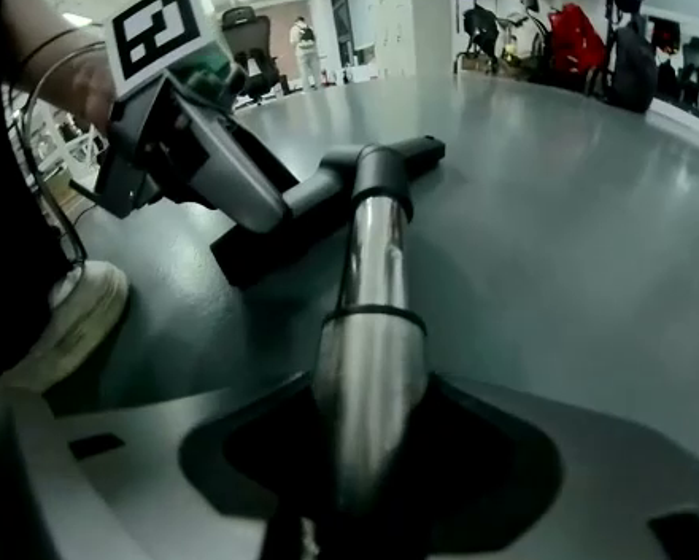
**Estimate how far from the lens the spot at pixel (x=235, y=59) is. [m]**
1.534

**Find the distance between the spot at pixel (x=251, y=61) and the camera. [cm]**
160.1

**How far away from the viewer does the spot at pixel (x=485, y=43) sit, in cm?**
100.7

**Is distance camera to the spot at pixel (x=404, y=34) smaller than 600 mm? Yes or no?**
no

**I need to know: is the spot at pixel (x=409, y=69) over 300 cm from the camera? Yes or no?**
no

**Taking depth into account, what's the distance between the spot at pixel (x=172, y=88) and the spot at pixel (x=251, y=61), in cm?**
252.2

